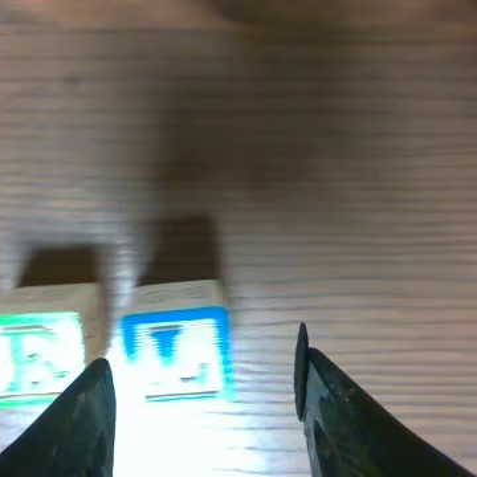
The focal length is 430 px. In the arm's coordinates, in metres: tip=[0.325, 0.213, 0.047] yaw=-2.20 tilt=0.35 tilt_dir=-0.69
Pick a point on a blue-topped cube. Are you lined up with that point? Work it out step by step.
Blue-topped cube: at (176, 330)
Spot straight below the gripper: (195, 353)
Gap right in the picture: about -0.005 m
Gap up in the picture: about 0.007 m
Picture right, in the arm's axes = (cos(yaw), sin(yaw)) = (cos(-2.20), sin(-2.20)) = (-0.589, -0.808)
Picture up, in the arm's axes = (-sin(yaw), cos(yaw)) = (0.808, -0.589)
Move = gap right * picture right + gap up * picture up = -0.005 * (-0.589, -0.808) + 0.007 * (0.808, -0.589) = (0.009, 0.000) m
Goal = tip + move = (0.325, 0.213) + (0.009, 0.000) = (0.334, 0.213) m
Distance to move = sqrt(0.009^2 + 0.000^2) = 0.009 m
Lined up (within 0.02 m)? 0.009 < 0.02, so yes
